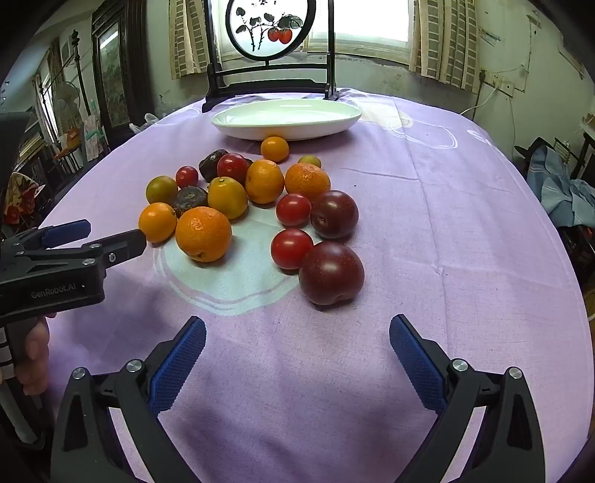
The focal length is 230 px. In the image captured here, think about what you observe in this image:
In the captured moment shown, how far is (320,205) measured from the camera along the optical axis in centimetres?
17.5

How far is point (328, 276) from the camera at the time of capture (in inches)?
5.09

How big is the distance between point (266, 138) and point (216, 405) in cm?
29.5

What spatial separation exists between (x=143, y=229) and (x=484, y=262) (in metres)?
0.316

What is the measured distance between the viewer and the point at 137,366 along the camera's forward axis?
62 mm

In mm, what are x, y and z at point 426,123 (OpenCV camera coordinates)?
(278, -280, 382)

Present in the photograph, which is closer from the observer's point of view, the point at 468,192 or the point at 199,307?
the point at 199,307

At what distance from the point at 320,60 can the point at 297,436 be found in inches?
51.09

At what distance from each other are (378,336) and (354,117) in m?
0.291

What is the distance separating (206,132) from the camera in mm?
379

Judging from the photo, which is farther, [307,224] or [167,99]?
[167,99]

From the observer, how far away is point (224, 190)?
0.185 m

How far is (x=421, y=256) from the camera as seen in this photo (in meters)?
0.173

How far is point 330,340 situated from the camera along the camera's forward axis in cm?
13.4

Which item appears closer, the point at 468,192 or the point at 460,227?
the point at 460,227

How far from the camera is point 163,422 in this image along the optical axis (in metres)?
0.094

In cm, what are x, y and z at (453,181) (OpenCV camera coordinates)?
(20.9, -9.7, 24.7)
